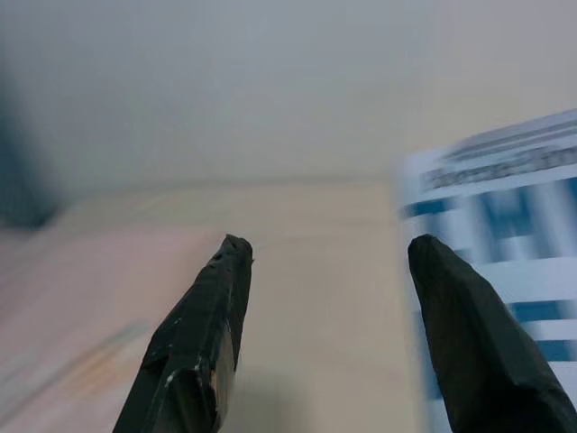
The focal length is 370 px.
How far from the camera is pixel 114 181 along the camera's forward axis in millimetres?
865

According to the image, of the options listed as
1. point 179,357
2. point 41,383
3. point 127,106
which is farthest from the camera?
point 127,106

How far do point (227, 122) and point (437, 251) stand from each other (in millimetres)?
791

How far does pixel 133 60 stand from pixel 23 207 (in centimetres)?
39.8

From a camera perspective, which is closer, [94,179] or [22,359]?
[22,359]

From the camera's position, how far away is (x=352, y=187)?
935mm

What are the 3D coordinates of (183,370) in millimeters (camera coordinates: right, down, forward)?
(-18, 26, 61)

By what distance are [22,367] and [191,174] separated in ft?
1.858

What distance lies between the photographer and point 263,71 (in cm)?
79.3

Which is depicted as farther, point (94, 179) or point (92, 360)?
point (94, 179)

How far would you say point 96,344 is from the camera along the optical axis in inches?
16.36

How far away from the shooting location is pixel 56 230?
0.800 meters

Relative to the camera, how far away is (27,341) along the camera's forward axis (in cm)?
40.1

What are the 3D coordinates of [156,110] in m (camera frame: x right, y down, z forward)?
(-0.294, -0.230, 0.804)

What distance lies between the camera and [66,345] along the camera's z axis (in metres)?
0.404

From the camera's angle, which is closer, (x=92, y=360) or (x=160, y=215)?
(x=92, y=360)

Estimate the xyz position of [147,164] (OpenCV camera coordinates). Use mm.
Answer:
(-333, -119, 855)

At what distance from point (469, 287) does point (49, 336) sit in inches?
18.45

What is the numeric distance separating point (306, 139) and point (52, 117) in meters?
0.563

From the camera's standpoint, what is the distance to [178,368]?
61mm

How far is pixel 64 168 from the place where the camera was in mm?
838

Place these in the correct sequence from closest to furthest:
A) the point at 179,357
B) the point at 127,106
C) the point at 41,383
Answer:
the point at 179,357, the point at 41,383, the point at 127,106

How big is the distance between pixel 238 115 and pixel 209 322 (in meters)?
0.802
